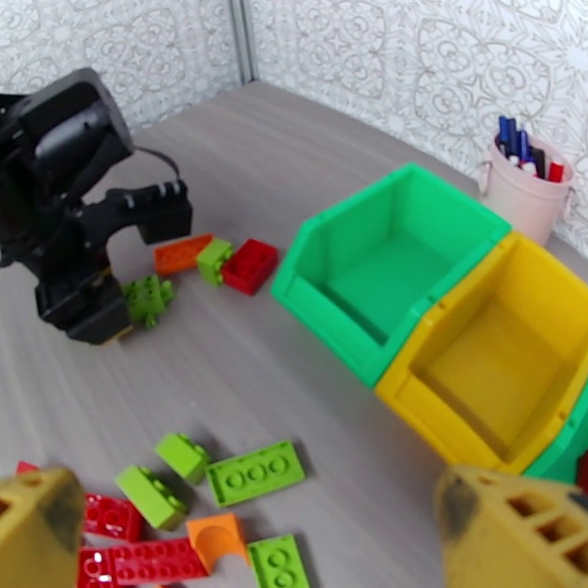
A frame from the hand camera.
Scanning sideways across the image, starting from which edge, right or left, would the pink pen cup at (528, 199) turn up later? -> Left.
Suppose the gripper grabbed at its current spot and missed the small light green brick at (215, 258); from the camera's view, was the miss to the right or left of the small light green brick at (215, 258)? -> Right.
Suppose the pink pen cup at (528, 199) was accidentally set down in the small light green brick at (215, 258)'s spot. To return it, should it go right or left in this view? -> Right.
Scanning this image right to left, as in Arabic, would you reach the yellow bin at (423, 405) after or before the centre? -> Before.
